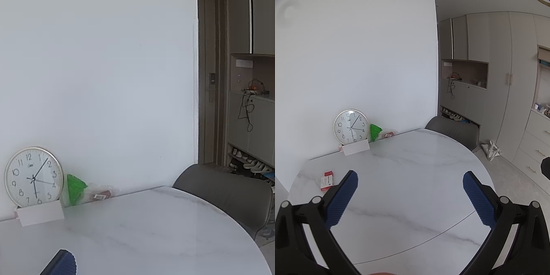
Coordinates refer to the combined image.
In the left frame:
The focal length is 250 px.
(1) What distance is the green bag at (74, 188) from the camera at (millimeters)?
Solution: 997 millimeters
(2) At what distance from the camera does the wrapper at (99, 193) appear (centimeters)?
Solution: 107.2 centimeters
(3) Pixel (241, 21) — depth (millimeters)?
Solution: 2301 millimeters
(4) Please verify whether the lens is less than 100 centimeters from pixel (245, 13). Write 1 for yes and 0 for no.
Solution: 0
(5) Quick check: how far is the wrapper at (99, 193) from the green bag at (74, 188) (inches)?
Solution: 5.0 inches
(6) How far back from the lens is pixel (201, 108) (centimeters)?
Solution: 295.2 centimeters
